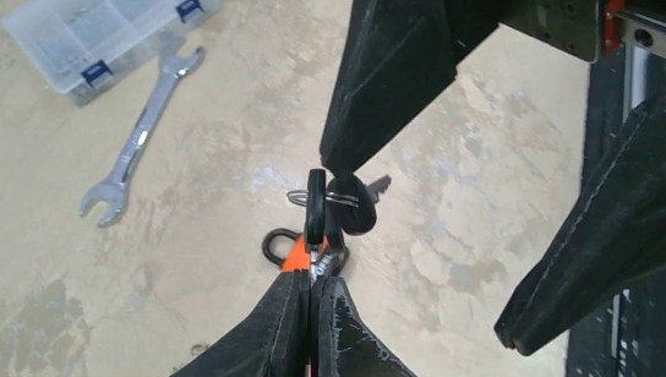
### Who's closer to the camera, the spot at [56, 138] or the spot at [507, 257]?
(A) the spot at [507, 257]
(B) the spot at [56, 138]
A

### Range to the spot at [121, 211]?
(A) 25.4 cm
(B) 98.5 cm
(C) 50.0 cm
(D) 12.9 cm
C

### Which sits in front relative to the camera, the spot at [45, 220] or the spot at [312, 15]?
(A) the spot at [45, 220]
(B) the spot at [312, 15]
A

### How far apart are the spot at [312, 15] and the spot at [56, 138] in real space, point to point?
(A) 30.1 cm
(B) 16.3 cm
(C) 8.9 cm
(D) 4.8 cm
A

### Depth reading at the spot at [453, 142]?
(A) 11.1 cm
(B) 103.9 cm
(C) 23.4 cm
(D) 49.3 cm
D

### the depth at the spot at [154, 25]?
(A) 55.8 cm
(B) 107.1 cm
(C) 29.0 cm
A

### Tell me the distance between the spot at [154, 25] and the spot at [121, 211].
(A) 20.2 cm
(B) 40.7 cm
A

